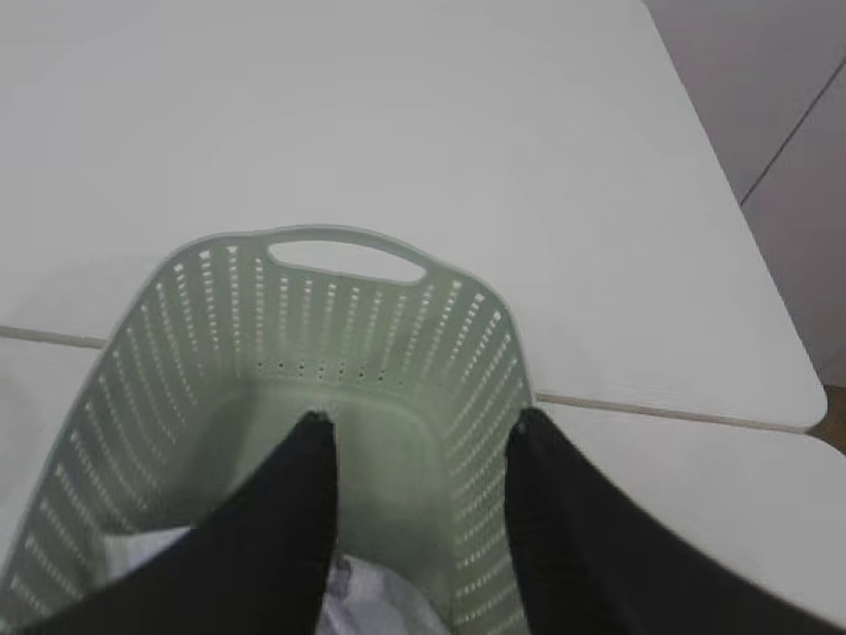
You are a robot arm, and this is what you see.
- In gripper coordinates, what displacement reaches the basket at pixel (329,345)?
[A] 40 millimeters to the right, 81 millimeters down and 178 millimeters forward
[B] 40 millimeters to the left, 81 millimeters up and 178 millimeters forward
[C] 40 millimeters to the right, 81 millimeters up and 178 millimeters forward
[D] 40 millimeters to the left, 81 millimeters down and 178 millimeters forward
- D
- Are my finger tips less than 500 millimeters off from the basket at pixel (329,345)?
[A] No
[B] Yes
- B
